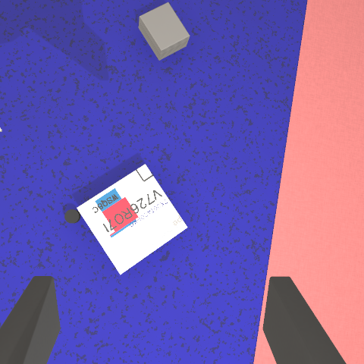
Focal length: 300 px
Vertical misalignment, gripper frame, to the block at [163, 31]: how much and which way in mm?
119 mm up.
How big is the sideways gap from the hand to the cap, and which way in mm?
94 mm to the left.
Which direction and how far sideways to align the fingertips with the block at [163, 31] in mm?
2 mm to the right.
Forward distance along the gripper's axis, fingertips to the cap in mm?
Approx. 212 mm.
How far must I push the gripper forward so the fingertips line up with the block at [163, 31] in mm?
Approx. 307 mm.
